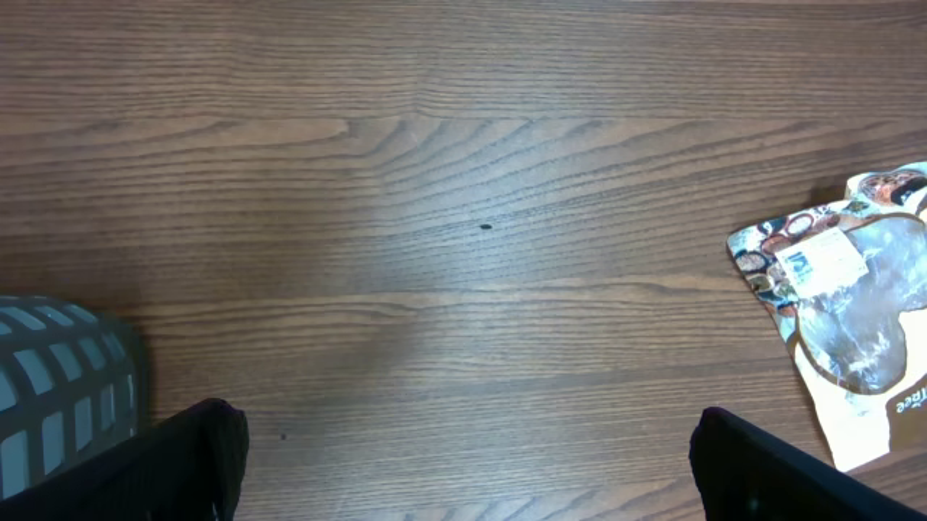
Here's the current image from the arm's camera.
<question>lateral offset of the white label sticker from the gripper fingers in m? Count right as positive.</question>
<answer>0.268</answer>
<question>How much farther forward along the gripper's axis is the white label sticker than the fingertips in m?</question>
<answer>0.246</answer>
